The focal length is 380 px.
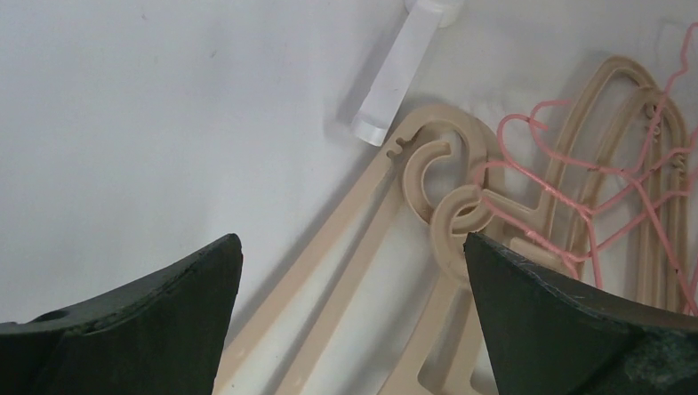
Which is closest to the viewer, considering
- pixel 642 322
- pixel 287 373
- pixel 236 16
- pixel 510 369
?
pixel 642 322

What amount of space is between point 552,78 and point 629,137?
0.093 metres

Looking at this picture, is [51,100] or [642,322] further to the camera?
[51,100]

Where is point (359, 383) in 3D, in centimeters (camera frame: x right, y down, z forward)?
(0.7, 13.0, 26.4)

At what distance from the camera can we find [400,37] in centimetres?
35.3

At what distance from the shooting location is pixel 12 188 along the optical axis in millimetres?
282

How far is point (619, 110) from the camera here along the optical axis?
36.8 cm

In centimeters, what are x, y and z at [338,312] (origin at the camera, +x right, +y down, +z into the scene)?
(-0.8, 8.4, 27.8)

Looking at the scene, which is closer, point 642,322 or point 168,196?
point 642,322

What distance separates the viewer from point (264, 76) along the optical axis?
338 mm

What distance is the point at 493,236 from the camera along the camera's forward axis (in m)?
0.305

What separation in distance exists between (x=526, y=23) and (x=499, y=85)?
92 millimetres

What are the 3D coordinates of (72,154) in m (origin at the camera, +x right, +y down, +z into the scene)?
(-0.212, -0.033, 0.295)

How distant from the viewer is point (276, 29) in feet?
1.171

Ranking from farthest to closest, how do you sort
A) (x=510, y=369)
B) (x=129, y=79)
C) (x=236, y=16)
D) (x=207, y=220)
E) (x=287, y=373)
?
(x=236, y=16), (x=129, y=79), (x=207, y=220), (x=287, y=373), (x=510, y=369)

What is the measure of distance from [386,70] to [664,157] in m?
0.278

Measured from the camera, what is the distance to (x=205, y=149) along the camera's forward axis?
1.013 ft

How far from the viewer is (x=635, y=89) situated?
0.378 meters

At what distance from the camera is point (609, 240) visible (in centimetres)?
31.8

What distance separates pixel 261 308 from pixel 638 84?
42.3cm

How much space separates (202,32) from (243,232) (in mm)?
192

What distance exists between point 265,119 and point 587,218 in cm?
28.9
